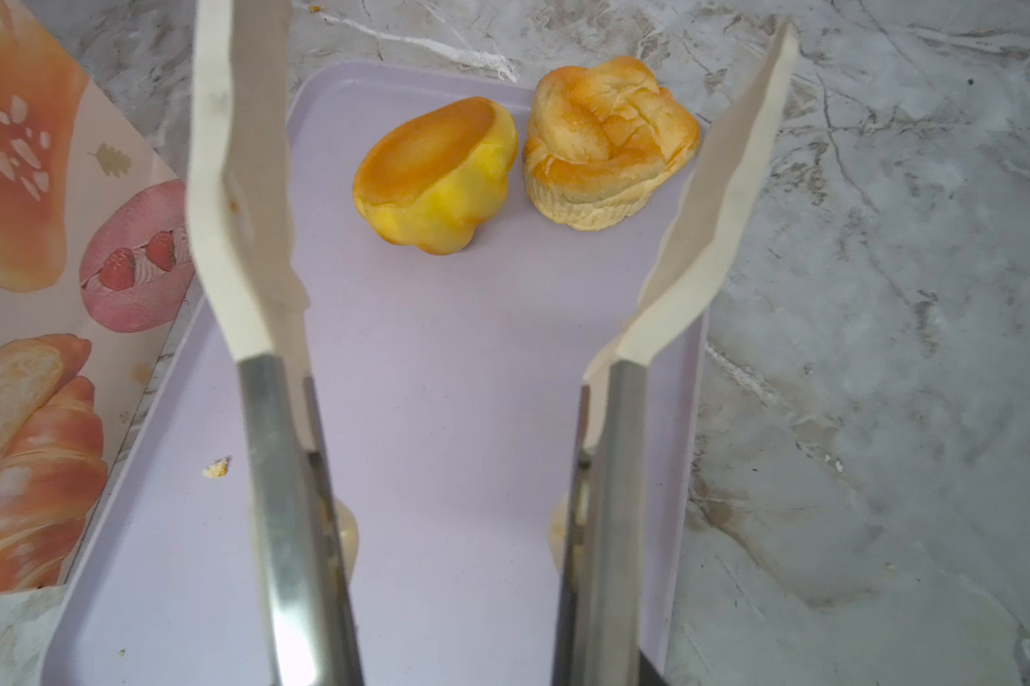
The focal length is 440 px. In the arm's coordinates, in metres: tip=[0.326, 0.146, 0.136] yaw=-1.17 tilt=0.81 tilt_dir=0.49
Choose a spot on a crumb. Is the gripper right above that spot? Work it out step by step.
Crumb: at (216, 468)
Going straight down, the gripper lands at: (487, 586)
Gap right in the picture ≈ -0.140 m
Gap up in the picture ≈ 0.053 m
Picture right, in the arm's axes = (cos(yaw), sin(yaw)) = (cos(-1.17), sin(-1.17)) = (0.390, -0.921)
Picture up, in the arm's axes = (-sin(yaw), cos(yaw)) = (0.921, 0.390)
Move = gap right × picture right + gap up × picture up = -0.140 × (0.390, -0.921) + 0.053 × (0.921, 0.390) = (-0.006, 0.150) m
New position = tip + move = (0.326, 0.146) + (-0.006, 0.150) = (0.320, 0.296) m
Length of the move = √((-0.006)² + 0.150²) = 0.150 m
Lined up (within 0.02 m)? 0.150 ≥ 0.02, so no
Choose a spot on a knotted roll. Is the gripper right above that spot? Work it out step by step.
Knotted roll: at (610, 137)
Going straight down, the gripper lands at: (487, 586)
Gap right in the picture ≈ 0.069 m
Gap up in the picture ≈ 0.202 m
Picture right, in the arm's axes = (cos(yaw), sin(yaw)) = (cos(-1.17), sin(-1.17)) = (0.390, -0.921)
Picture up, in the arm's axes = (-sin(yaw), cos(yaw)) = (0.921, 0.390)
Move = gap right × picture right + gap up × picture up = 0.069 × (0.390, -0.921) + 0.202 × (0.921, 0.390) = (0.213, 0.015) m
New position = tip + move = (0.326, 0.146) + (0.213, 0.015) = (0.539, 0.161) m
Length of the move = √(0.213² + 0.015²) = 0.214 m
Lined up (within 0.02 m)? 0.214 ≥ 0.02, so no
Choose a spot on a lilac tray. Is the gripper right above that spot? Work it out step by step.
Lilac tray: at (447, 468)
Going straight down, the gripper lands at: (487, 586)
Gap right in the picture ≈ -0.018 m
Gap up in the picture ≈ 0.051 m
Picture right, in the arm's axes = (cos(yaw), sin(yaw)) = (cos(-1.17), sin(-1.17)) = (0.390, -0.921)
Picture up, in the arm's axes = (-sin(yaw), cos(yaw)) = (0.921, 0.390)
Move = gap right × picture right + gap up × picture up = -0.018 × (0.390, -0.921) + 0.051 × (0.921, 0.390) = (0.040, 0.036) m
New position = tip + move = (0.326, 0.146) + (0.040, 0.036) = (0.366, 0.182) m
Length of the move = √(0.040² + 0.036²) = 0.054 m
Lined up (within 0.02 m)? 0.054 ≥ 0.02, so no
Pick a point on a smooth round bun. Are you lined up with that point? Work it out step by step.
Smooth round bun: at (434, 178)
Going straight down, the gripper lands at: (487, 586)
Gap right in the picture ≈ -0.019 m
Gap up in the picture ≈ 0.169 m
Picture right, in the arm's axes = (cos(yaw), sin(yaw)) = (cos(-1.17), sin(-1.17)) = (0.390, -0.921)
Picture up, in the arm's axes = (-sin(yaw), cos(yaw)) = (0.921, 0.390)
Move = gap right × picture right + gap up × picture up = -0.019 × (0.390, -0.921) + 0.169 × (0.921, 0.390) = (0.148, 0.083) m
New position = tip + move = (0.326, 0.146) + (0.148, 0.083) = (0.474, 0.229) m
Length of the move = √(0.148² + 0.083²) = 0.170 m
Lined up (within 0.02 m)? 0.170 ≥ 0.02, so no
